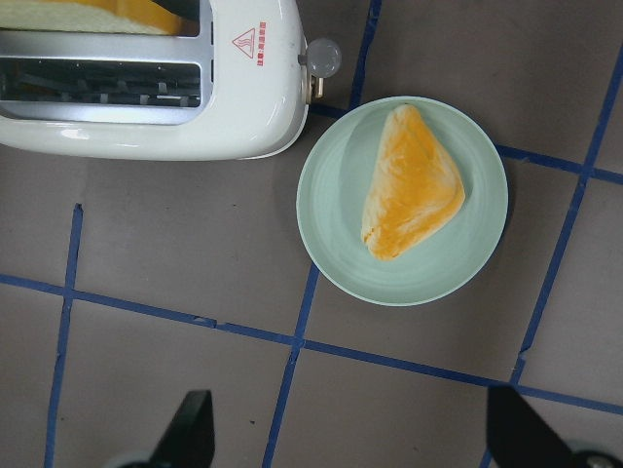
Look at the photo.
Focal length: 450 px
The gripper tips — how far from the toaster seen at (226, 90)?
(1) 42.1 centimetres
(2) 20.1 centimetres
2
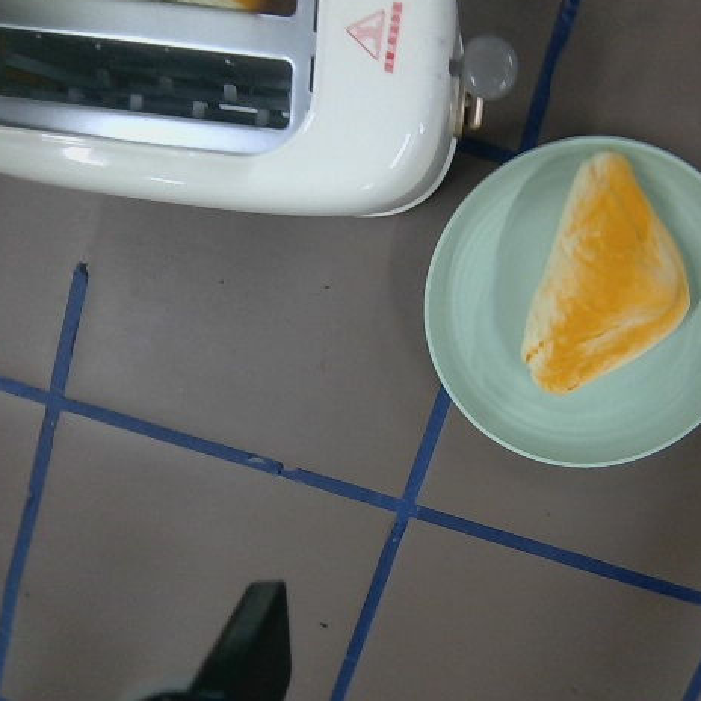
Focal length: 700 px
The gripper tips — how far from the toaster seen at (325, 104)?
(1) 12.8 centimetres
(2) 19.6 centimetres
2
